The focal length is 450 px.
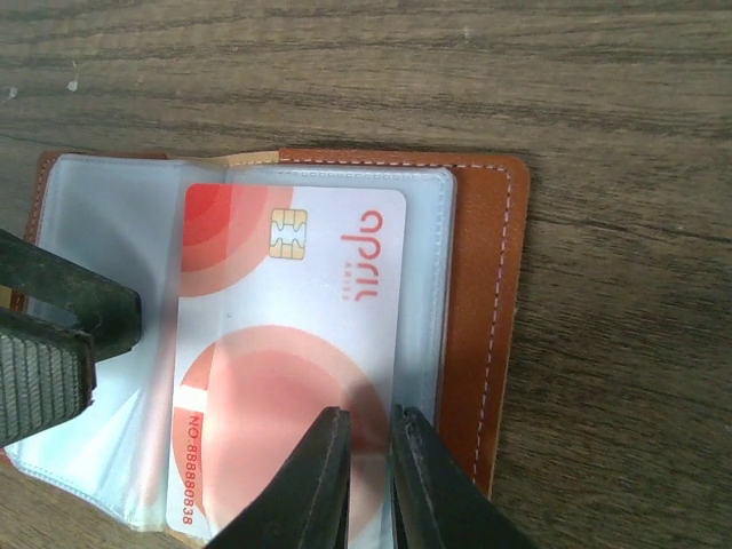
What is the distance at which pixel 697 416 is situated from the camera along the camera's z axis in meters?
0.08

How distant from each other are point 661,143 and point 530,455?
68 mm

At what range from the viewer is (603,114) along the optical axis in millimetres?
92

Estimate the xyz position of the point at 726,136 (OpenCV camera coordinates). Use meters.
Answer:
(0.069, -0.026, 0.084)

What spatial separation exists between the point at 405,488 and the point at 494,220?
0.05 meters

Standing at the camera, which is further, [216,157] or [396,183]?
[216,157]

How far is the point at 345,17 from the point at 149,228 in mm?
79

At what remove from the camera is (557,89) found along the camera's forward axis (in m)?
0.10

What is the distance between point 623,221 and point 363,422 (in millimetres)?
68

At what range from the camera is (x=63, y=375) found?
3.17 inches

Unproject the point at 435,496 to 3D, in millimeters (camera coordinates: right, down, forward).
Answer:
(10, 30, 60)

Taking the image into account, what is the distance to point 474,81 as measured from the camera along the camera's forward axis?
102 millimetres

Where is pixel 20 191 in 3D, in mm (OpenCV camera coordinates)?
(-125, -30, 160)

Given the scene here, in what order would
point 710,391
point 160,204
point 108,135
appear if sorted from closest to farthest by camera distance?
point 710,391
point 160,204
point 108,135

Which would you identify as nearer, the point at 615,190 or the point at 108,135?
the point at 615,190

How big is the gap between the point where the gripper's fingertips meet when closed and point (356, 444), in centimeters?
0.4

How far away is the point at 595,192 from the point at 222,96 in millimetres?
103

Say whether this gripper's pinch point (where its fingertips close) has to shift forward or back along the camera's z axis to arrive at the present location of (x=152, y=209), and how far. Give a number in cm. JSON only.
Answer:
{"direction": "forward", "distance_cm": 3.1}

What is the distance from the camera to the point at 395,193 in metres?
0.10

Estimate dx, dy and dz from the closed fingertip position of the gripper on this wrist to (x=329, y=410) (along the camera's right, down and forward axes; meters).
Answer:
(-0.008, -0.007, -0.005)

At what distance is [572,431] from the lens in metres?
0.09

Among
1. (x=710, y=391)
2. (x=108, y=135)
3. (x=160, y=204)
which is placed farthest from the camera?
(x=108, y=135)

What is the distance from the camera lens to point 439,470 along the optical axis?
66mm

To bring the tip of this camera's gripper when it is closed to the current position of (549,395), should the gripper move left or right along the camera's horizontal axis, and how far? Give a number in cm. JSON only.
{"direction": "right", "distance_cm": 3.7}

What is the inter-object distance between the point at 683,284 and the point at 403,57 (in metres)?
0.08

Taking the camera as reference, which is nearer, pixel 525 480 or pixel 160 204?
pixel 525 480

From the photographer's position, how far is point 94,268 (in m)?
0.13
